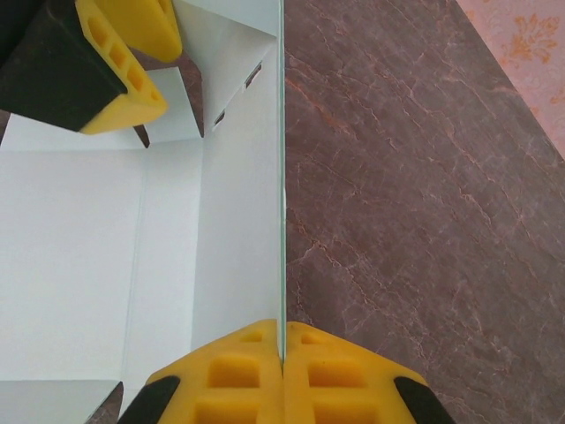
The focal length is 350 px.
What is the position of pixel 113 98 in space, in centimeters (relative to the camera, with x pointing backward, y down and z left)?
(-14.2, -4.6, 7.2)

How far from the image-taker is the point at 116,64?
5.59 inches

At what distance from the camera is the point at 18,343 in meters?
0.187

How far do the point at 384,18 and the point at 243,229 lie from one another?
1.147 ft

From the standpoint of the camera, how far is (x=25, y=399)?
0.584 feet

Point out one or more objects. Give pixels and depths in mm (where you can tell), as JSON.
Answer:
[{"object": "card", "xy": [238, 221]}, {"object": "raised wall", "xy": [424, 194], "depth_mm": 324}]

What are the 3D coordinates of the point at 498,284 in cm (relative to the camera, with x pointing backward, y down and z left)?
(-31.7, 7.0, -19.7)

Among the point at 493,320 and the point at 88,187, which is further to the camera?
the point at 493,320

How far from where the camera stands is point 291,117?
0.309 m

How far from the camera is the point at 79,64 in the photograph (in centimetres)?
12.7

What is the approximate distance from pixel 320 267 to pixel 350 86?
181 millimetres

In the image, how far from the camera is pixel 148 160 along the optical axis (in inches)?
9.08

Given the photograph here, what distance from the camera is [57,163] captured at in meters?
0.223

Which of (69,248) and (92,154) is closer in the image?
(69,248)

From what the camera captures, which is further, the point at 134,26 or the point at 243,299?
the point at 134,26

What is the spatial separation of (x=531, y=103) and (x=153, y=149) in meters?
0.423

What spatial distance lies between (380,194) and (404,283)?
0.080 metres

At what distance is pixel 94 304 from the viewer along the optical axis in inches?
7.81
